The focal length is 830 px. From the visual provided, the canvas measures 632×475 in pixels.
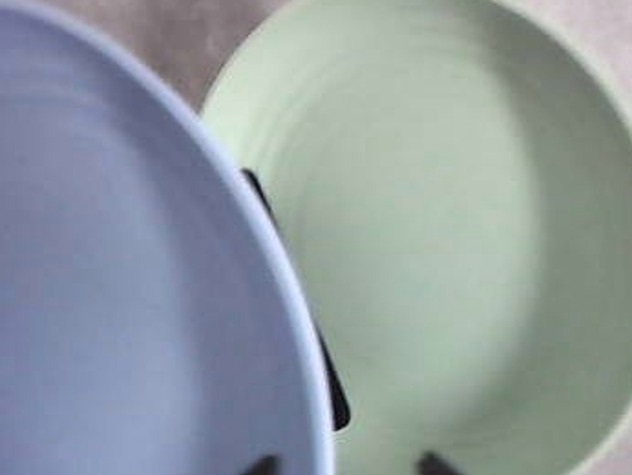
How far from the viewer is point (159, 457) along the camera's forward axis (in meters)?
0.207

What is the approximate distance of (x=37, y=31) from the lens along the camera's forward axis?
0.622 ft

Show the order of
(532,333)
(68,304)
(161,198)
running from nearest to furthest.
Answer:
1. (161,198)
2. (68,304)
3. (532,333)

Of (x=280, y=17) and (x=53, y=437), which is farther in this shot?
(x=280, y=17)

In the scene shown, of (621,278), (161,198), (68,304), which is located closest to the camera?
(161,198)

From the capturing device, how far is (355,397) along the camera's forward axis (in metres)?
0.319

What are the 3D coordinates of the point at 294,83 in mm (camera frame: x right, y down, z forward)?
(-7, -55, 303)

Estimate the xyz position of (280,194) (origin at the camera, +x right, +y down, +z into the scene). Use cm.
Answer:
(-1.3, -1.6, 31.5)

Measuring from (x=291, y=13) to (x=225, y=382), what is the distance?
14.4 centimetres

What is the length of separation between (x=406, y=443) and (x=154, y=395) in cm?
13.5

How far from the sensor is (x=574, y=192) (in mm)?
287

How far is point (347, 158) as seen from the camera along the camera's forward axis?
309 mm

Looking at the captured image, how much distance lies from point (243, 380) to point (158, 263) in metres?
0.036

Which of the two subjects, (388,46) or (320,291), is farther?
(320,291)

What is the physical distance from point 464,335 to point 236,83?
123mm

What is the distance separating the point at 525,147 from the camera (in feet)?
0.960

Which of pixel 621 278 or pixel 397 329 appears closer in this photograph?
pixel 621 278

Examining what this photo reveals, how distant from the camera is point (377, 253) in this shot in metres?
0.311

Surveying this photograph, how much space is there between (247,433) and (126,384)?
4.0 cm

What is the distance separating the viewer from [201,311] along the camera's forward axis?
0.196 m

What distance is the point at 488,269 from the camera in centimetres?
30.2

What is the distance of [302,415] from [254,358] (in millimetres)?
22

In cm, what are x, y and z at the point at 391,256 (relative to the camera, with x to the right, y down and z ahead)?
(2.8, 0.7, 31.0)
